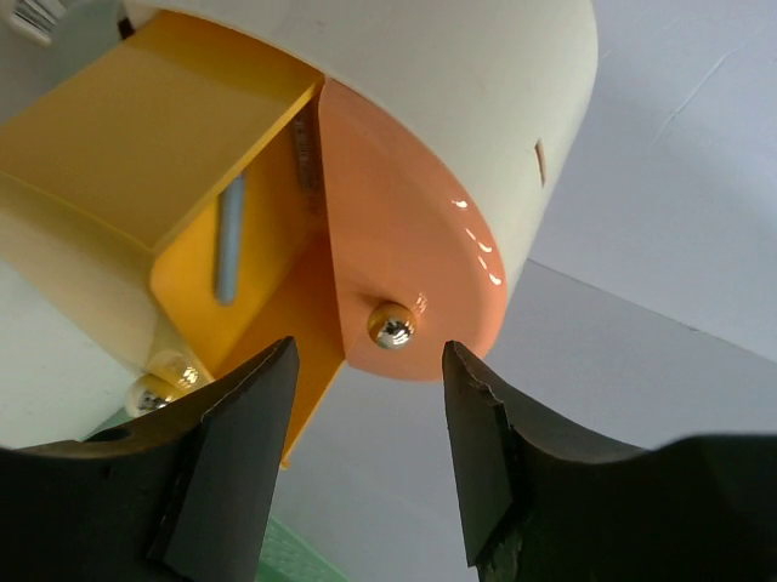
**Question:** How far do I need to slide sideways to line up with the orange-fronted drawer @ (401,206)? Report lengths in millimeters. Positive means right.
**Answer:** 11

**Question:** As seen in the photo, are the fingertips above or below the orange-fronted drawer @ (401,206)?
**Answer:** below

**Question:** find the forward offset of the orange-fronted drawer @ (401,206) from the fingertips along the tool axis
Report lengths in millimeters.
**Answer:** 58

